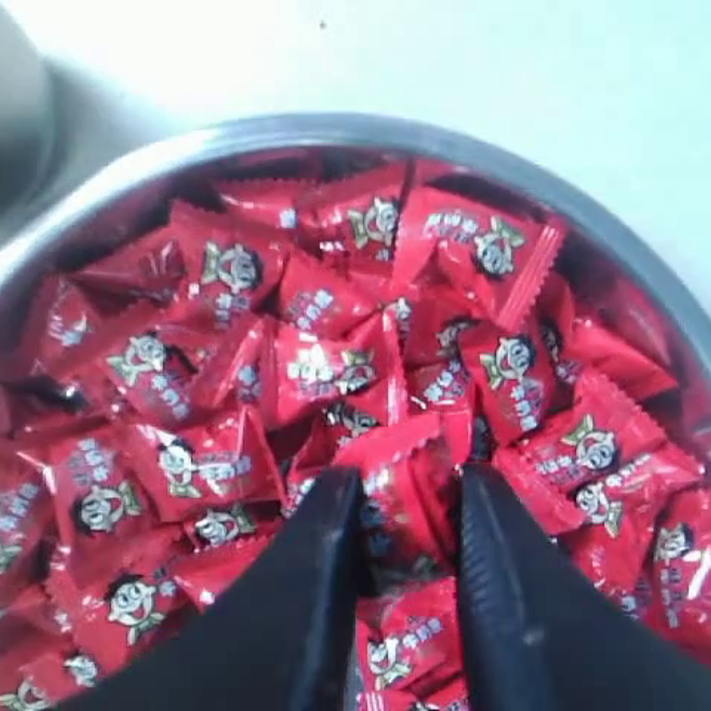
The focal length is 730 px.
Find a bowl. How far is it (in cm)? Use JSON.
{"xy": [122, 200], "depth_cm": 19.0}
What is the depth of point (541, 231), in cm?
19.3
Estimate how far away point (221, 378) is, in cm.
19.5
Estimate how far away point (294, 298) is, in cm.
20.1
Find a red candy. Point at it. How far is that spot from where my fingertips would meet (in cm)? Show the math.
Where the fingertips would meet: at (410, 518), depth ≈ 12.0 cm
Red candy: at (217, 462), depth ≈ 19.2 cm
Forward = object depth − fingertip depth = 19.2 − 12.0 = 7.2 cm
Right of the fingertips ≈ -5.1 cm
Down from the fingertips ≈ 0.4 cm
Straight-line distance = √(forward² + right² + down²) = √(7.2² + (-5.1)² + 0.4²) = 8.8 cm
